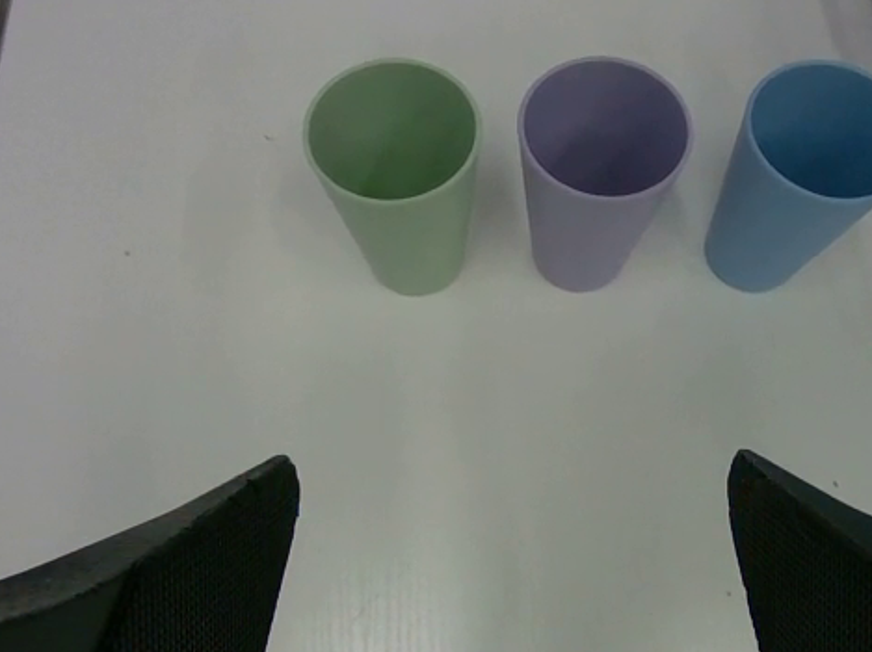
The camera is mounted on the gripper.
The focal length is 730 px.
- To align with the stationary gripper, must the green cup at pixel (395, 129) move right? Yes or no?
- Yes.
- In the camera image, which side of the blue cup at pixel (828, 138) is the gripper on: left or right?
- Left.
